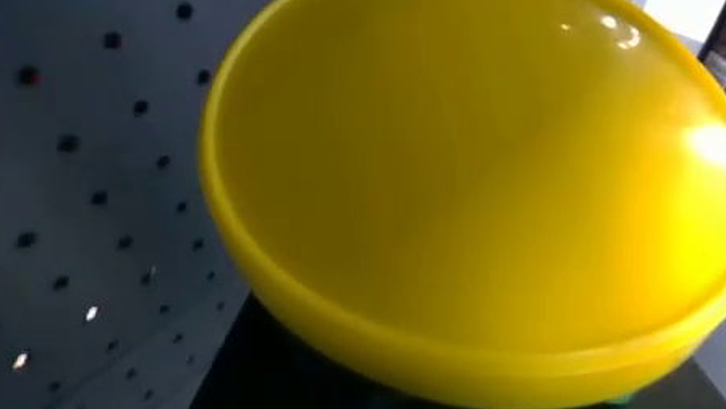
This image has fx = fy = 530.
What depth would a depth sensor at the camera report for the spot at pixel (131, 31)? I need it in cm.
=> 18.2 cm.
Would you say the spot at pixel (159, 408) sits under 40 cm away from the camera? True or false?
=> True.
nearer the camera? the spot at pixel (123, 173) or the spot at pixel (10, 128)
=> The spot at pixel (10, 128).
